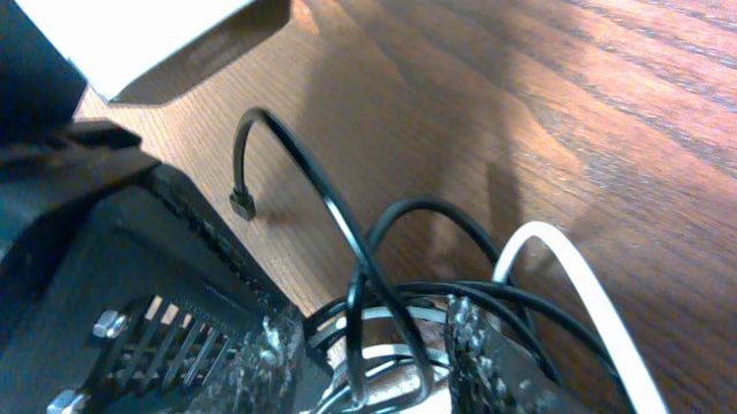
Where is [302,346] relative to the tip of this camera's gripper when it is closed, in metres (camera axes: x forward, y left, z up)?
(0.001, 0.016, -0.002)

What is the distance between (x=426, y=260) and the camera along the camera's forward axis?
13.8cm

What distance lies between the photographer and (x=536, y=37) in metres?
0.141

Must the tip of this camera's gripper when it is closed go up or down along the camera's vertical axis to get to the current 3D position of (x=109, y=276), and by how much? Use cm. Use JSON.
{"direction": "up", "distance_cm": 2.0}

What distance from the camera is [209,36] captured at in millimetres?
69

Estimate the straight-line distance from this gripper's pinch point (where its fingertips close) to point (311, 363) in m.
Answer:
0.023

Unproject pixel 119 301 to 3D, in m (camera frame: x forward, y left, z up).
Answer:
(0.078, 0.051, -0.020)

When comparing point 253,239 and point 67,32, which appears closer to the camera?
point 67,32

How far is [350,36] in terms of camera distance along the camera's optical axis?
197mm

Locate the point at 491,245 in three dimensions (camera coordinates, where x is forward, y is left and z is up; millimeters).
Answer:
(126, -43, -14)

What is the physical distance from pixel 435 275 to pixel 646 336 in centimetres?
6.2

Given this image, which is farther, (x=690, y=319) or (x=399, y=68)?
(x=399, y=68)

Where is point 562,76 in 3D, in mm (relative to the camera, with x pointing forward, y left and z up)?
(131, -70, 46)

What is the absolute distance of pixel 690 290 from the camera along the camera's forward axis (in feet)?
0.319

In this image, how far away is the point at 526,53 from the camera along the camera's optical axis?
5.56 inches

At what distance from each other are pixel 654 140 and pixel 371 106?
109mm

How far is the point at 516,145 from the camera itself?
13.3 centimetres

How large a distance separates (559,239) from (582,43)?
0.238ft

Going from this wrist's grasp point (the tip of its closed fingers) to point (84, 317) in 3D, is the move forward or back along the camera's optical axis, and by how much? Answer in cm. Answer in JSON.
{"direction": "back", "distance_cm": 2.0}

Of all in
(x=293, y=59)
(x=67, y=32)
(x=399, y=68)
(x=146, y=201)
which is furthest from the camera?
(x=293, y=59)

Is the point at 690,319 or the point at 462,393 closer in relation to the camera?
the point at 462,393

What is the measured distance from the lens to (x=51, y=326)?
7.2cm

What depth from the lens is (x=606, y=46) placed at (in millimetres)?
126

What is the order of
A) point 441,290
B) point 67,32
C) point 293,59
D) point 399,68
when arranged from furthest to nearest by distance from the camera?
point 293,59 > point 399,68 > point 441,290 > point 67,32

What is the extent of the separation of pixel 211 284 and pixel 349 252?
0.075 meters

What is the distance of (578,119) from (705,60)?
36 mm

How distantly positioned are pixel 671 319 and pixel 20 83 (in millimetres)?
168
